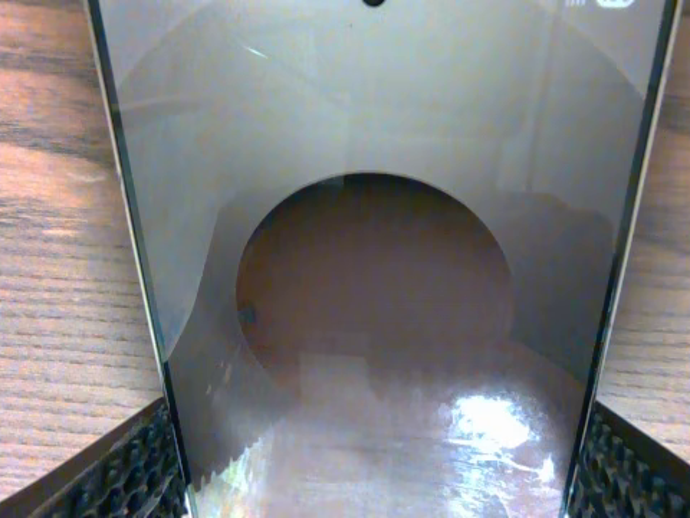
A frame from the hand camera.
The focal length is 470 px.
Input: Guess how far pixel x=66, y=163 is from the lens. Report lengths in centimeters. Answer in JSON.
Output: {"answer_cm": 8.3}
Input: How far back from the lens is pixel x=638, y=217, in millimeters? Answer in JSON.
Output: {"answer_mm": 76}
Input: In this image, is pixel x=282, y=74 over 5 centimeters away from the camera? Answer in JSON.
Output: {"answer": true}
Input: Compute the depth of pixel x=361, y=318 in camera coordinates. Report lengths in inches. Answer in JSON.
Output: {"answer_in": 3.1}
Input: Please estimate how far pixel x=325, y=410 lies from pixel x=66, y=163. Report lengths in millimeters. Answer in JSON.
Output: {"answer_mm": 61}
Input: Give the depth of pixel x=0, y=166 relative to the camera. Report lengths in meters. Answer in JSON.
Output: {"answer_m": 0.084}
